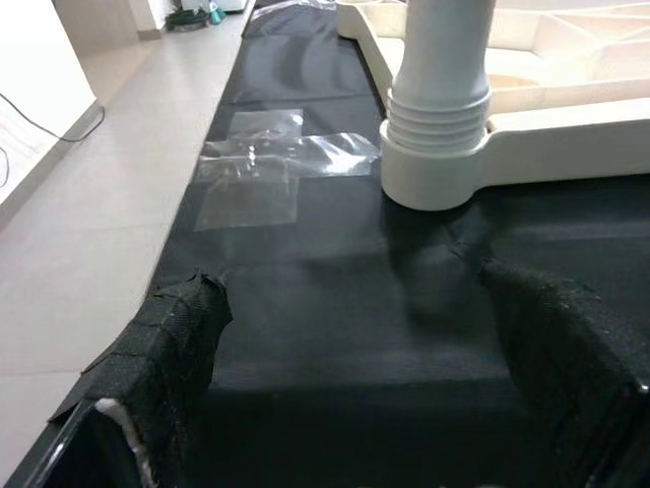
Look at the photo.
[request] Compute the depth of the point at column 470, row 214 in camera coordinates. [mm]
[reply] It's about 219 mm away.
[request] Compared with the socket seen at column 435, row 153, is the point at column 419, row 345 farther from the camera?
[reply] nope
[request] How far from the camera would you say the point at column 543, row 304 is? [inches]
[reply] 3.1 in or so.
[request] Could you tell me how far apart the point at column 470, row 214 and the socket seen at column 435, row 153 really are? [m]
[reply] approx 0.042 m
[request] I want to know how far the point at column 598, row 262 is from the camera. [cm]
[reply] 18.5 cm or so.
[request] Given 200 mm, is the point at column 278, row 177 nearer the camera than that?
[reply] nope
